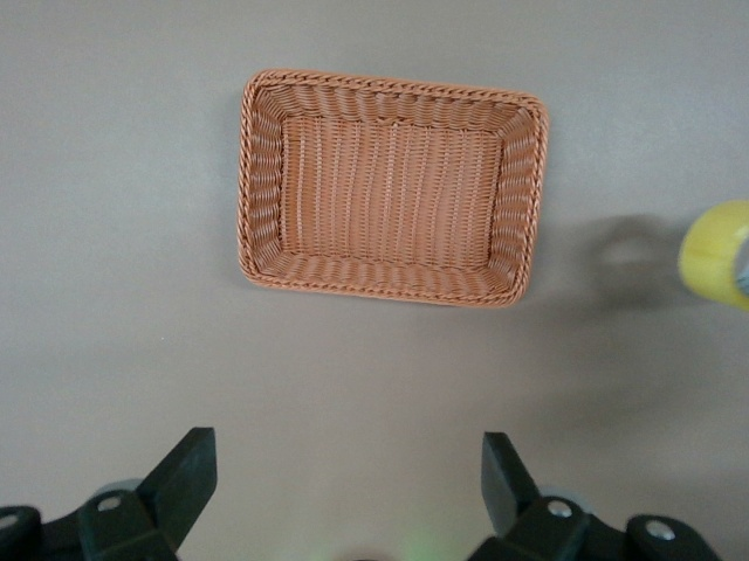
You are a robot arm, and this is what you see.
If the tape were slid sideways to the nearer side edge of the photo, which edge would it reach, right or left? Right
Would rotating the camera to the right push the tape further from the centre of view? No
